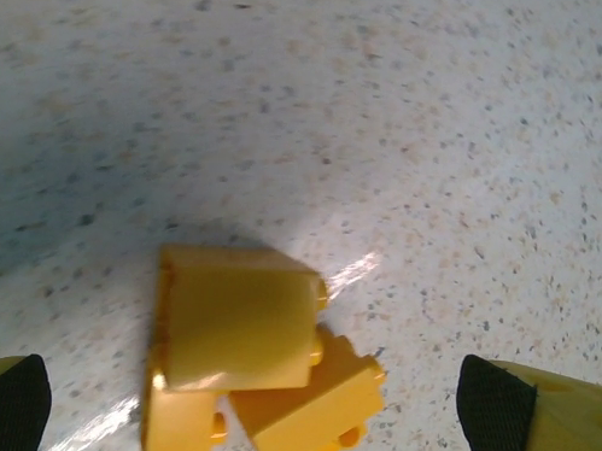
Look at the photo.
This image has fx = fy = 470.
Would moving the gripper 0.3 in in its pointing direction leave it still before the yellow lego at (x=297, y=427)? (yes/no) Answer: yes
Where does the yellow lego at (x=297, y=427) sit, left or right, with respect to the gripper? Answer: right
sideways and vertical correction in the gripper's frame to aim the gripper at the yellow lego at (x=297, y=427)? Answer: 0.5 in to the right / 1.5 in down
